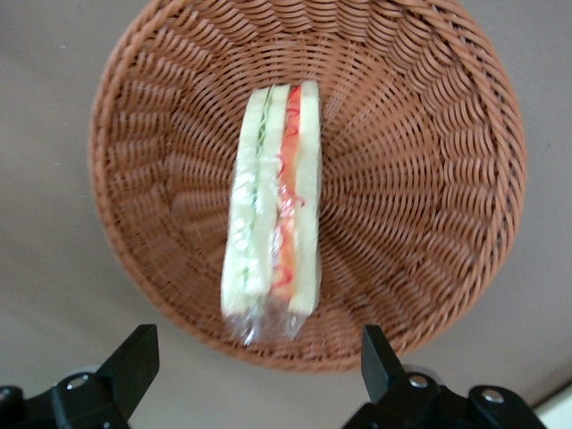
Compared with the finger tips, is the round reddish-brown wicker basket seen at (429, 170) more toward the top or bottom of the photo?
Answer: Top
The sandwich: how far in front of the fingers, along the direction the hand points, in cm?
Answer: 4 cm
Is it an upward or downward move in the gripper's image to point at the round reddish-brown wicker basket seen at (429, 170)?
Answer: Up
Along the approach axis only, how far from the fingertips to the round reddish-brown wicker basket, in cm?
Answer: 10 cm
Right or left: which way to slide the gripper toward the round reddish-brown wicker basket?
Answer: Right
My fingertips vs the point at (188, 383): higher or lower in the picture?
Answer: Higher
